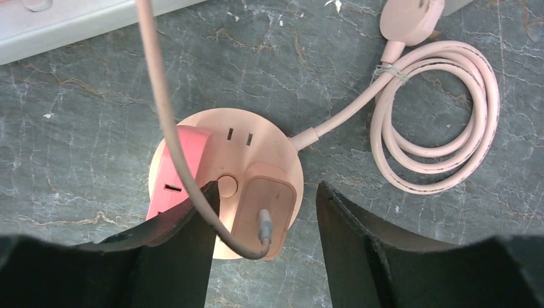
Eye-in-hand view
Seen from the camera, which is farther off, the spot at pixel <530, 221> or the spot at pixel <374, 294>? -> the spot at pixel <530, 221>
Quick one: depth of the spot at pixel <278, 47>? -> around 19.8 cm
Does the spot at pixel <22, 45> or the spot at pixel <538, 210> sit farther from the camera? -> the spot at pixel <538, 210>
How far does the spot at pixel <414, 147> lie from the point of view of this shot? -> around 20.3 cm
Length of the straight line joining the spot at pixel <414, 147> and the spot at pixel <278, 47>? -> around 12.3 cm
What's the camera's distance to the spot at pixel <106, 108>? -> around 19.9 cm
